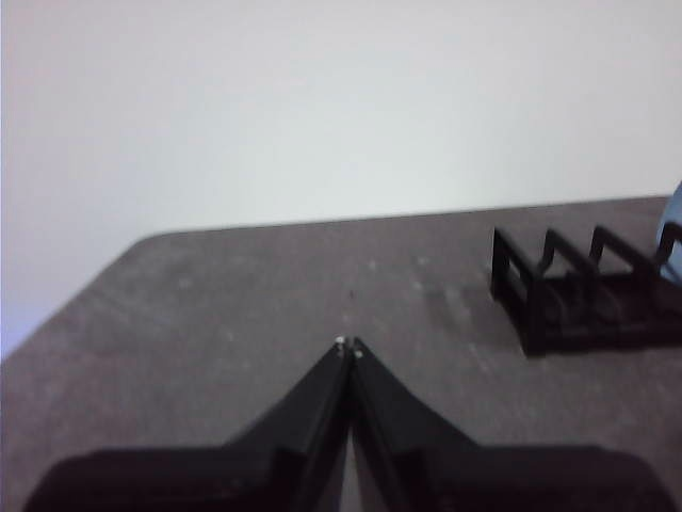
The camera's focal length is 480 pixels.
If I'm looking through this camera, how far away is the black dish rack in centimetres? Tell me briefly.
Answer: Looking through the camera, the black dish rack is about 42.4 cm away.
